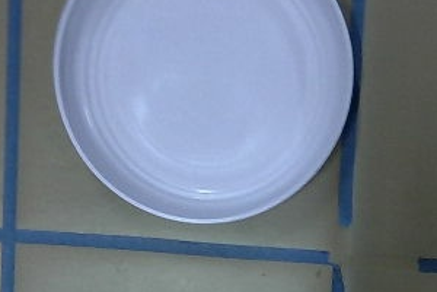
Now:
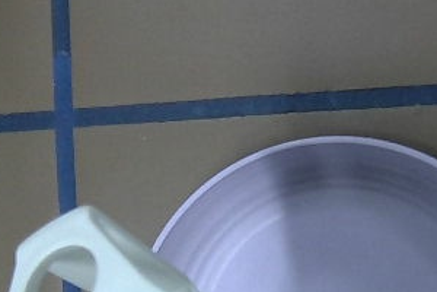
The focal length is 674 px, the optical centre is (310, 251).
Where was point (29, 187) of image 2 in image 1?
out of view
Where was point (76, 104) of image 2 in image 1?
out of view
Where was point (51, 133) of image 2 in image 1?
out of view
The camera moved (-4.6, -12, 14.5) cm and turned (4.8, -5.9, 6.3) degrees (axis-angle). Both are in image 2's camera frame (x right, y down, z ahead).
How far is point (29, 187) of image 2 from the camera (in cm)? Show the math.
In image 1: out of view, so can't triangulate
Depth by eye ~ 35.4 cm
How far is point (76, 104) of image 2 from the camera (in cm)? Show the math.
In image 1: out of view, so can't triangulate
Depth by eye ~ 35.0 cm
